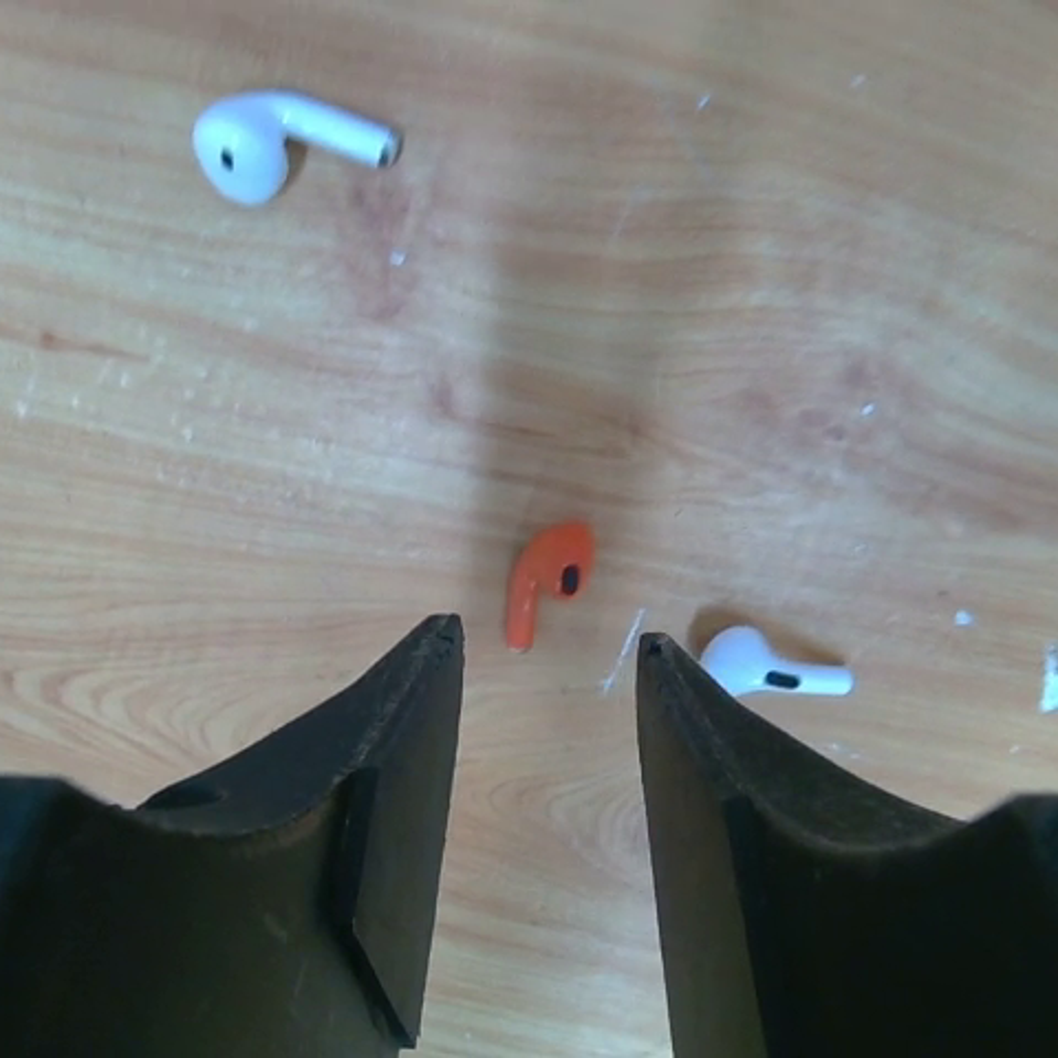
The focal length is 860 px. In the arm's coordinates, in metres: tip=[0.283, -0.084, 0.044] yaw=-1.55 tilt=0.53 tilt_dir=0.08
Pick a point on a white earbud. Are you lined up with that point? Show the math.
White earbud: at (241, 131)
Spot straight below the gripper: (550, 578)
Gap right in the image ≈ -0.051 m
Gap up in the image ≈ 0.082 m
Image right, in the arm's axes = (cos(yaw), sin(yaw)) = (cos(-1.55), sin(-1.55)) = (0.021, -1.000)
Image up, in the arm's axes = (-sin(yaw), cos(yaw)) = (1.000, 0.021)
Move = gap right × image right + gap up × image up = -0.051 × (0.021, -1.000) + 0.082 × (1.000, 0.021) = (0.081, 0.053) m
New position = tip + move = (0.283, -0.084) + (0.081, 0.053) = (0.364, -0.031) m
Distance to move = √(0.081² + 0.053²) = 0.097 m
Lined up (within 0.02 m)? 0.097 ≥ 0.02, so no
